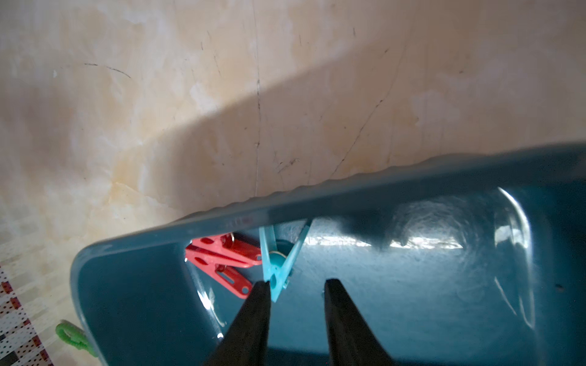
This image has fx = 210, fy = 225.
how far away is the red clothespin at [216, 253] from the camera in this shot
(A) 221 millimeters
(B) 144 millimeters
Answer:
B
How far forward is the blue clothespin at [277, 263], measured from the fingertips along where the gripper points?
(A) 63 millimeters
(B) 17 millimeters
(C) 33 millimeters
(D) 9 millimeters
Answer:
C
Is the arm lined up on the red clothespin at [216, 253], give or take 31 millimeters?
(A) Yes
(B) No
Answer:
B
Relative to my gripper, is the blue clothespin at [277, 263] on the left or the right?
(A) right
(B) left
Answer:
B
